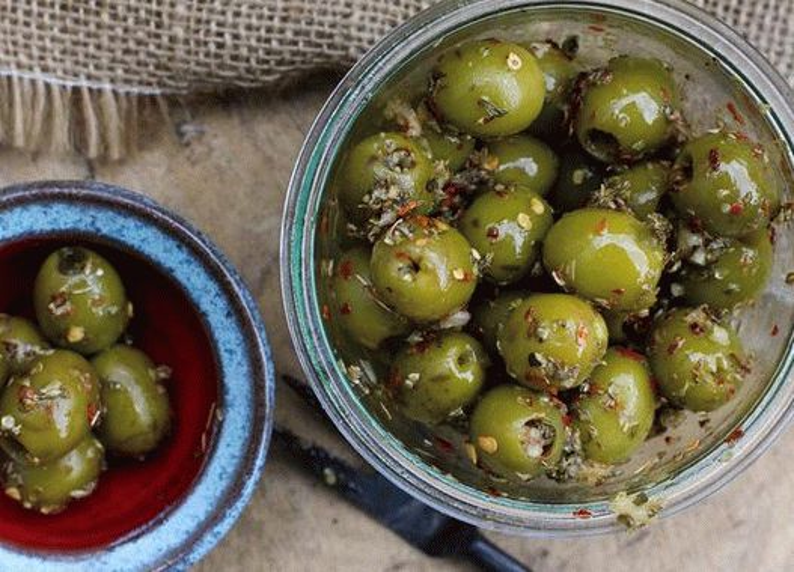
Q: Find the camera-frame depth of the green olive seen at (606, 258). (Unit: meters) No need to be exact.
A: around 0.40 m
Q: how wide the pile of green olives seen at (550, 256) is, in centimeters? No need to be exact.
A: around 9 cm
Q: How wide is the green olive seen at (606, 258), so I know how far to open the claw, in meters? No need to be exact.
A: around 0.02 m
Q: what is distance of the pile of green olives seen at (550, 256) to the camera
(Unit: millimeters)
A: around 404 mm
